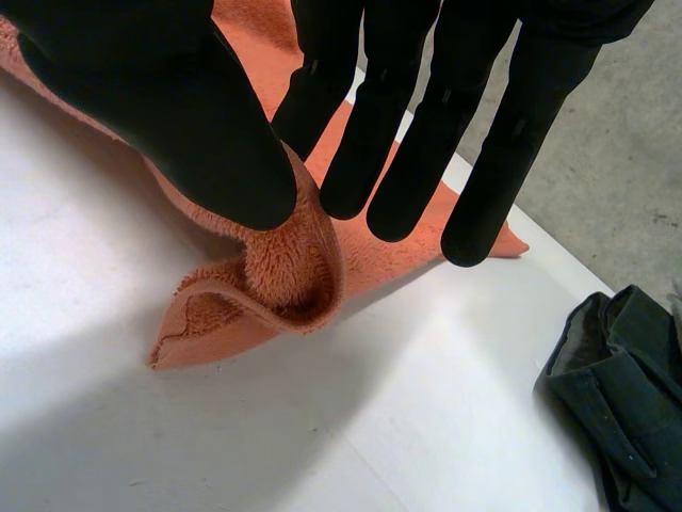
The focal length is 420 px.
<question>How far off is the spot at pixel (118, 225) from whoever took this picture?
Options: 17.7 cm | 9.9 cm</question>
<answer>17.7 cm</answer>
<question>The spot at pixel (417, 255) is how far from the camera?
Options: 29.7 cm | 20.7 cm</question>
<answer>29.7 cm</answer>
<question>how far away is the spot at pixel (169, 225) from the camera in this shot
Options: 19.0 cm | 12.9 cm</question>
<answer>19.0 cm</answer>
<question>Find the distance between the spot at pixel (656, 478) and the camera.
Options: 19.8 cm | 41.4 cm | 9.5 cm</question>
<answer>19.8 cm</answer>
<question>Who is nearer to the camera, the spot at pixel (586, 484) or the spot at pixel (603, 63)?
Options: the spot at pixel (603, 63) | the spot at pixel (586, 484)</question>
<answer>the spot at pixel (586, 484)</answer>
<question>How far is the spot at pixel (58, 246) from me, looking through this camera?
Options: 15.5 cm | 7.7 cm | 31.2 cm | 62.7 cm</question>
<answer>15.5 cm</answer>
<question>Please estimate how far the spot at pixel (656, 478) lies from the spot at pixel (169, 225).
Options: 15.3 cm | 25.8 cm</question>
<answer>25.8 cm</answer>
